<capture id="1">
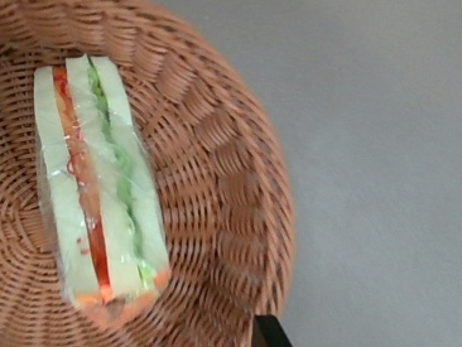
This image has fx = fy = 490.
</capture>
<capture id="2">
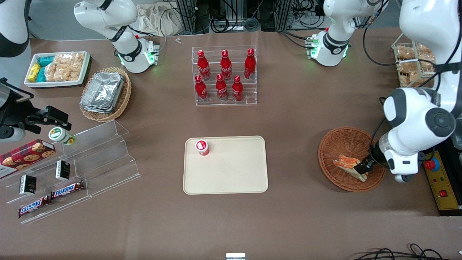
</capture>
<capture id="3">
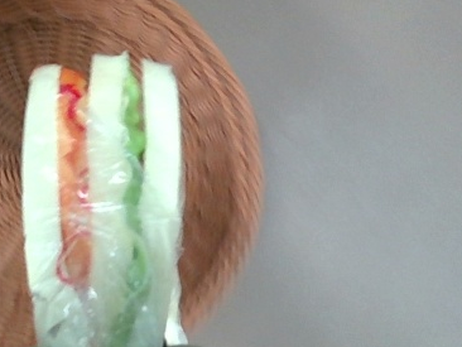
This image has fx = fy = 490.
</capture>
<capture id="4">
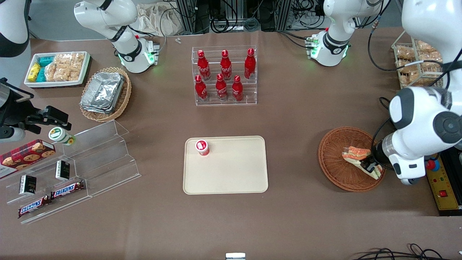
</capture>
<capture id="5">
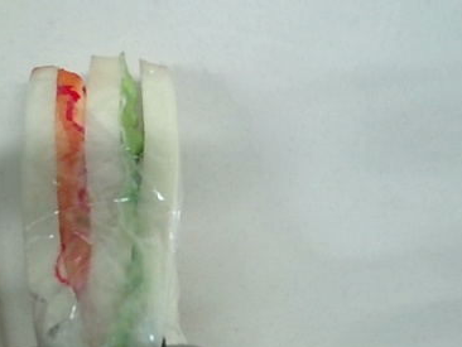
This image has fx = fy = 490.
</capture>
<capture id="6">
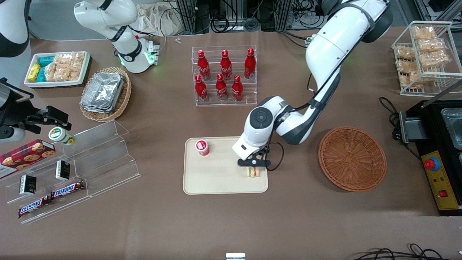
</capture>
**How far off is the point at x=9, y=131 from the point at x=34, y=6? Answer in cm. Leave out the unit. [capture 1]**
7.9

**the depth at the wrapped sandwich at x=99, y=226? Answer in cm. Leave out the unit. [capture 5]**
11.7

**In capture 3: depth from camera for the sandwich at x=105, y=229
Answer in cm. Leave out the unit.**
11.7

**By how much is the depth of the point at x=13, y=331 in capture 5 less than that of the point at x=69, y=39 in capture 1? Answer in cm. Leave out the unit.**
5.7

